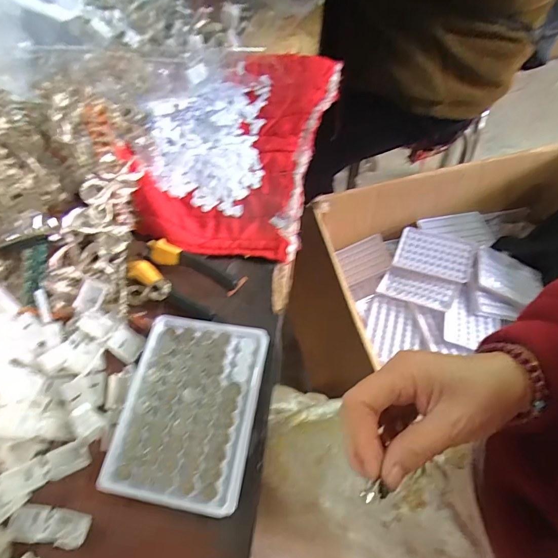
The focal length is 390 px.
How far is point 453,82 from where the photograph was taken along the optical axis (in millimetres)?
642

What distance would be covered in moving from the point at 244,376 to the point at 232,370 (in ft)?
0.04

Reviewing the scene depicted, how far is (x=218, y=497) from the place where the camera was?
26.2 cm

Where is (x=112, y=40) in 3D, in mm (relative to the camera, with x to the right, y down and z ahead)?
(-203, -291, 481)

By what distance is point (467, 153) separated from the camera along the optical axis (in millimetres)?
940

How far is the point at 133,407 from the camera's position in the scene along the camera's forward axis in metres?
0.30

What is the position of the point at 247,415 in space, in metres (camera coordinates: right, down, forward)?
(-0.024, 0.102, 0.293)

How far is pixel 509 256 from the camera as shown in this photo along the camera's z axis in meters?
0.72

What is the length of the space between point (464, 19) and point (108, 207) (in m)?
0.59

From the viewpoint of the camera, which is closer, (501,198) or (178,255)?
(178,255)

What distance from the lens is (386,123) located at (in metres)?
0.69

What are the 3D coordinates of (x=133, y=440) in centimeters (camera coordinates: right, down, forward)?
(-10.6, 11.8, 28.7)

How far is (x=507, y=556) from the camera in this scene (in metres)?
0.29

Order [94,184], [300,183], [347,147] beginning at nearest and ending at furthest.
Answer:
[94,184] < [300,183] < [347,147]

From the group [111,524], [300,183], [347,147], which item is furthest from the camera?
[347,147]

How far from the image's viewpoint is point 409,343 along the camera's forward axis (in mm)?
661

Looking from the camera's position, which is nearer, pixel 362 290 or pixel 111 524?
pixel 111 524

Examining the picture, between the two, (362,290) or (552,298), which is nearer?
(552,298)

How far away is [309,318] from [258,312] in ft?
1.11

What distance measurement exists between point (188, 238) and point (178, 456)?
190mm

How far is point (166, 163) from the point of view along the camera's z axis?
42.3 centimetres

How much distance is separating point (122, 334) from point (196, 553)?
6.79 inches

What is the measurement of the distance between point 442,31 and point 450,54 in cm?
4.0
